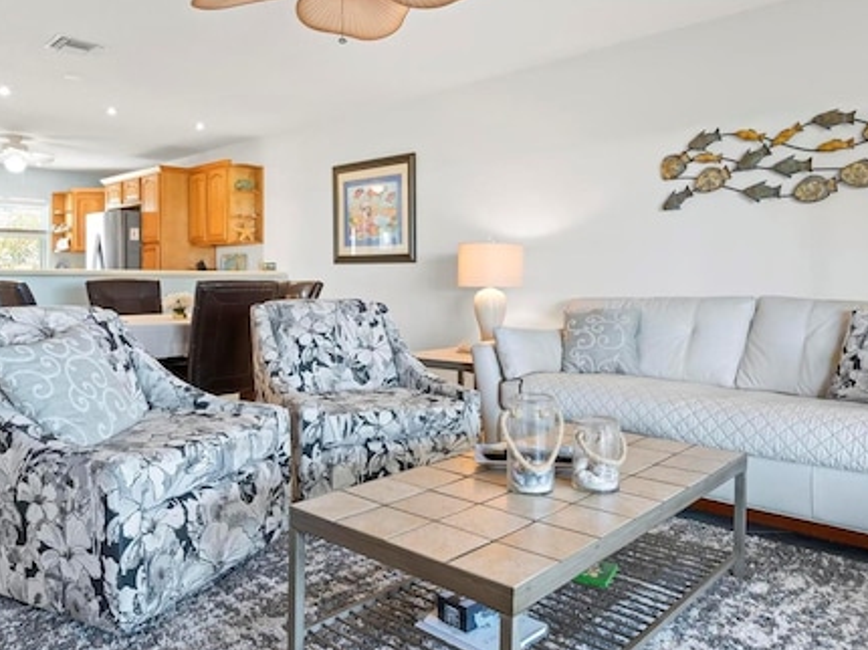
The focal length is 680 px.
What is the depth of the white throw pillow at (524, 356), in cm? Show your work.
Opposite edges: (496, 352), (562, 352)
Physical size ≈ 34.2 cm
Size in pixels = 562 - 496 = 66 px
Depth = focal length * physical size / size in pixels = 680 * 34.2 / 66 = 352.4 cm
